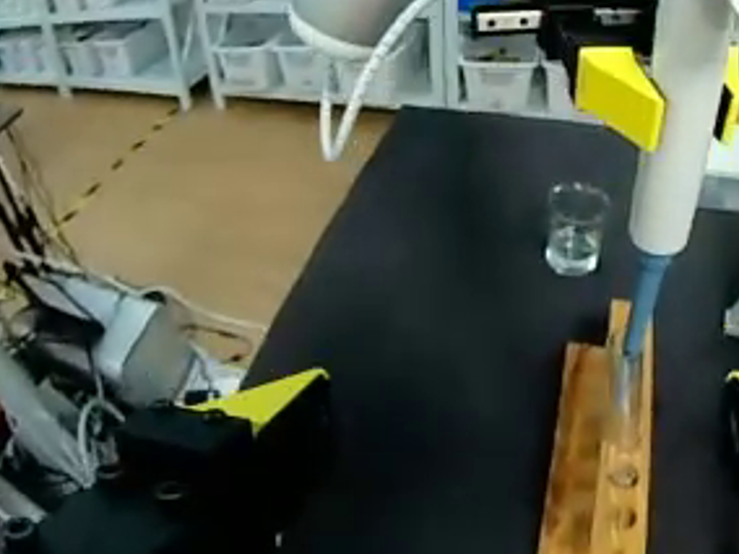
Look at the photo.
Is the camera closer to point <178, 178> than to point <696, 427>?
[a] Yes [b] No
[b]
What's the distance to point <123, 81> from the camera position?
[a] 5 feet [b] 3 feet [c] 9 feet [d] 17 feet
[c]
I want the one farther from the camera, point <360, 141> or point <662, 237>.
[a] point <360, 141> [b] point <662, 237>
[a]
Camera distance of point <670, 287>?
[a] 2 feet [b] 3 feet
[a]
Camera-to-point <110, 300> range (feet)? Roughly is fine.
4 feet.
